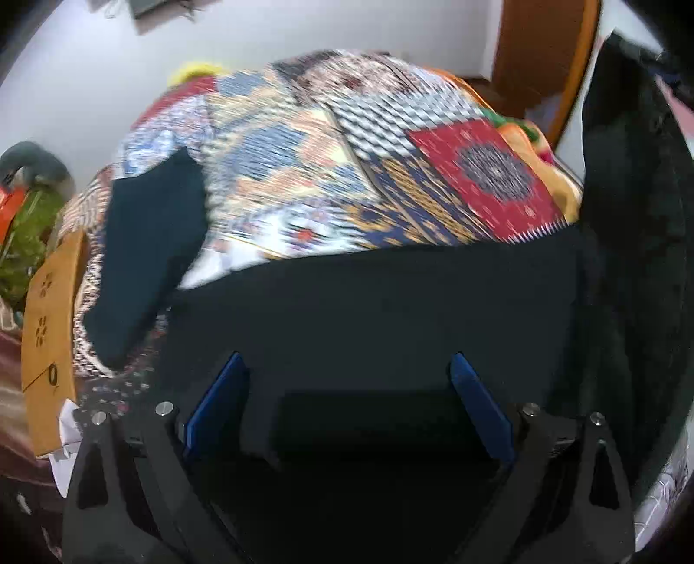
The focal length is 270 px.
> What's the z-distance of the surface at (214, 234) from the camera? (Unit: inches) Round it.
9 inches
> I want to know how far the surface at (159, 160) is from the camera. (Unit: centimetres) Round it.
40 centimetres
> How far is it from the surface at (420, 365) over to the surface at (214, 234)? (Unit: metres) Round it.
0.20 metres
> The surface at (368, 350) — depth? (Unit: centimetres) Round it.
13 centimetres
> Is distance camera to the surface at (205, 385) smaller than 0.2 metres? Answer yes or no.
Yes
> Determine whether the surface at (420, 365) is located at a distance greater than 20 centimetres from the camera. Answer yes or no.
No
